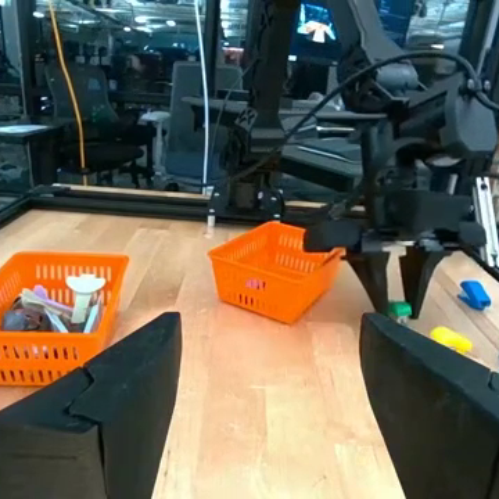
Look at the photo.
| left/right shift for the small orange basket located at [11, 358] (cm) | left: 17.1 |
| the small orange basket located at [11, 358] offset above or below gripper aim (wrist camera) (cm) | down: 13.1 |
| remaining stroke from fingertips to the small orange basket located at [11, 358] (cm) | 18.8 |
